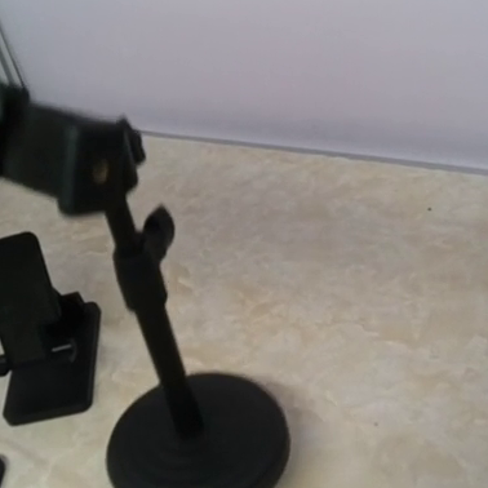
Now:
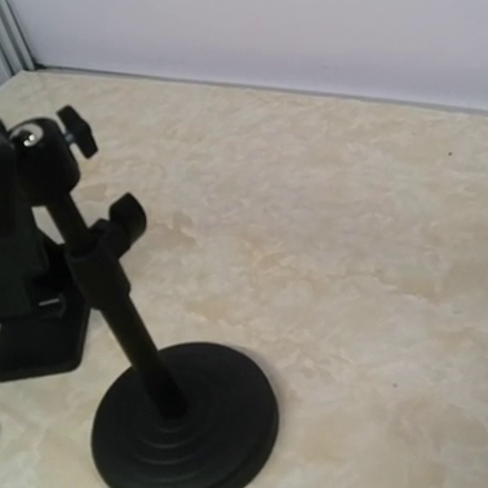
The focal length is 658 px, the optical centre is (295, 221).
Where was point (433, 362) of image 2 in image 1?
[411, 402]
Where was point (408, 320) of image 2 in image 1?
[389, 365]
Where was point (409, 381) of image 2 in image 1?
[389, 420]
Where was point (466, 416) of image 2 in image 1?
[441, 451]
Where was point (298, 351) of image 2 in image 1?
[288, 393]
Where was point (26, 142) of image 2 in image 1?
moved
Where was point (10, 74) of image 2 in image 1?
hidden
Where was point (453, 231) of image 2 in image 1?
[431, 282]
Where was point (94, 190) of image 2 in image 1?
[96, 241]
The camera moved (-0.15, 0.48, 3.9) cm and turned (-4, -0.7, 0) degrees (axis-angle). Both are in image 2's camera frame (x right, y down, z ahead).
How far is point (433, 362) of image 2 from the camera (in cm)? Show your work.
In image 1: (411, 402)
Lens distortion: too large to triangulate
Estimated depth ~ 38.2 cm
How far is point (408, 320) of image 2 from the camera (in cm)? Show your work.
In image 1: (389, 365)
Lens distortion: small
Corrected for the turn = (389, 365) rotated by (4, 0.7, 0) degrees = (396, 318)
Shift in x = 396 - 408 = -12 px
Pixels from centre = 396 - 295 = 101 px
Depth = (focal length * move right - pixels from centre * move ahead) / shift = (658 * (-0.15) - 101 * 3.9) / (-12) = (-98.7 - 393.9) / (-12) = -492.6 / (-12) = 41.1 cm
